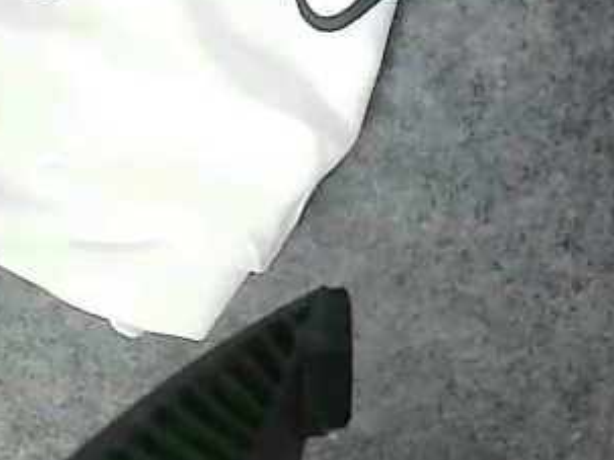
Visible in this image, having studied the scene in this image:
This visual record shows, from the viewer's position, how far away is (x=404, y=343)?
10.28 inches

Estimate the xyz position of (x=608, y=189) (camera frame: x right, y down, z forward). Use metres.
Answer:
(0.082, -0.011, 0.242)

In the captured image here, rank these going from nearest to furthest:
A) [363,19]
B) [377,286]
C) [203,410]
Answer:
[203,410]
[363,19]
[377,286]

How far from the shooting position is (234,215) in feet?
0.810

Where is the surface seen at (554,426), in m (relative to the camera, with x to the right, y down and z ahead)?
(0.072, 0.057, 0.265)

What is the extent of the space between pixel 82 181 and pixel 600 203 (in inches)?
5.48

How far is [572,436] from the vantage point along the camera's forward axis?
0.265 metres

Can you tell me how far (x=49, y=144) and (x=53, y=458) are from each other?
0.095 m

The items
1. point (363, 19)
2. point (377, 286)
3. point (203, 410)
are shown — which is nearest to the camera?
point (203, 410)

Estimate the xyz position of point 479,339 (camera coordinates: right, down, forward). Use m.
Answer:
(0.049, 0.031, 0.259)

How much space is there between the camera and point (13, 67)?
0.241m

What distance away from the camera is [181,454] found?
99mm

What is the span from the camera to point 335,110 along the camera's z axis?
0.237 meters

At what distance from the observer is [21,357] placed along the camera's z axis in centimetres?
27.3

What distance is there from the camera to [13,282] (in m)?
0.267

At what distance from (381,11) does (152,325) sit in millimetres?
107

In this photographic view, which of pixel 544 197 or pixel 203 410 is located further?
pixel 544 197

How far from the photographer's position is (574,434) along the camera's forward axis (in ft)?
0.868

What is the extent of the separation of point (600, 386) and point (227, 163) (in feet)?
0.406

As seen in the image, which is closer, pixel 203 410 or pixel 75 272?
pixel 203 410

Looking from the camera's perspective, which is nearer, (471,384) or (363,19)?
(363,19)

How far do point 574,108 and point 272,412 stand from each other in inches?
6.22

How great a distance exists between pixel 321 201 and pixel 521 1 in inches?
2.99
